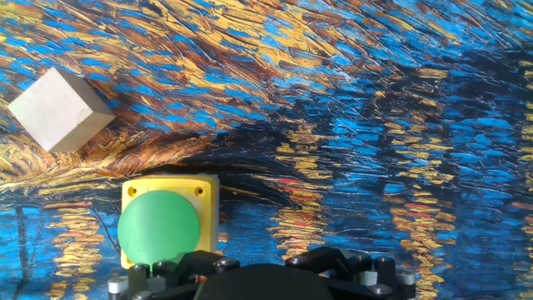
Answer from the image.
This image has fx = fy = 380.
breadth of the cube seen at (60, 111) = 3.0 inches
the cube seen at (60, 111) camera depth = 14.2 inches
